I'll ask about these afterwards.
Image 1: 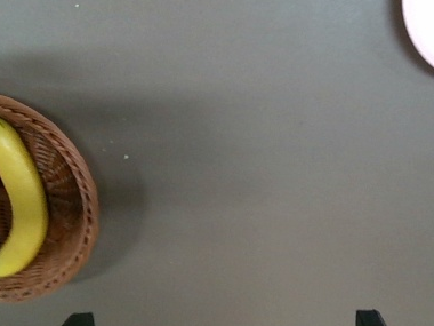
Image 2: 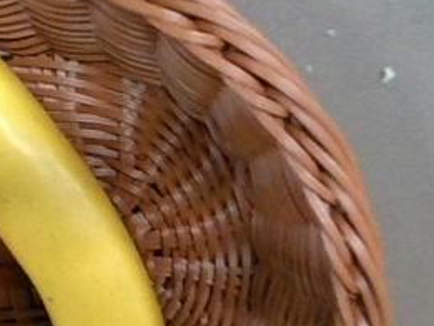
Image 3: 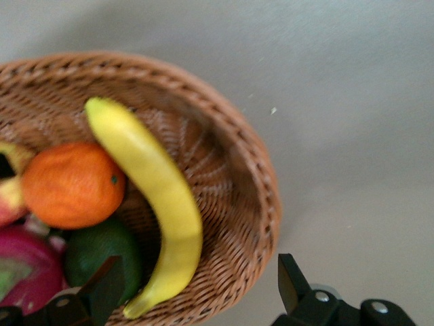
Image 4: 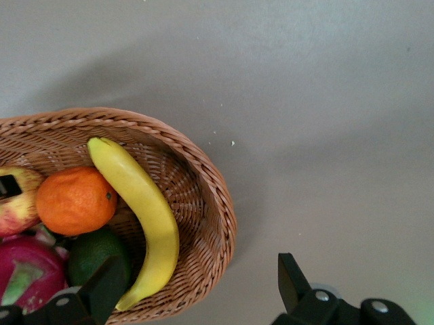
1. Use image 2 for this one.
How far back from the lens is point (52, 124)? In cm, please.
Approx. 19.6 centimeters.
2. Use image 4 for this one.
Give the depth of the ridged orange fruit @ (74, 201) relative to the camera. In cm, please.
Approx. 25.4 centimeters.
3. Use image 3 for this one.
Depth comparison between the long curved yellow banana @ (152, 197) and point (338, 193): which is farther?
Point (338, 193).
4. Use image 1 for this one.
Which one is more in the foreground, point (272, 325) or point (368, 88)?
Point (368, 88).
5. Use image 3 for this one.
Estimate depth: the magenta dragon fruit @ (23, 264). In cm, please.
Approx. 20.8 centimeters.
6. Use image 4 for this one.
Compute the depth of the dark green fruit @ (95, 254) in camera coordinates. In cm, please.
Approx. 27.6 centimeters.
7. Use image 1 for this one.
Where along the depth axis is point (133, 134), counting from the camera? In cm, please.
Approx. 53.6 centimeters.
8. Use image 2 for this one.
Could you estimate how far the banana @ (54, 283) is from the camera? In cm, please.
Approx. 19.7 centimeters.
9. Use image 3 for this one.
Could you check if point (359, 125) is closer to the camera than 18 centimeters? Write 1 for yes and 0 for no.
0
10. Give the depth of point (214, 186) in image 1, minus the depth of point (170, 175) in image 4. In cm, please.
23.6 centimeters.
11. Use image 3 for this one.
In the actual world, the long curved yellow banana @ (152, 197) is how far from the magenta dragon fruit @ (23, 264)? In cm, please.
Approx. 11.6 centimeters.
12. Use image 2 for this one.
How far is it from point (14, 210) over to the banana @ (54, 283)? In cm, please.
Approx. 2.6 centimeters.
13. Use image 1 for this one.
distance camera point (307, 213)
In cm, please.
Approx. 54.9 centimeters.
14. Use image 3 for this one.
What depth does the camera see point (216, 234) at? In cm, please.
Approx. 26.4 centimeters.
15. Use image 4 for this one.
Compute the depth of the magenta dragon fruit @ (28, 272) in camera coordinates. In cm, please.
Approx. 25.9 centimeters.
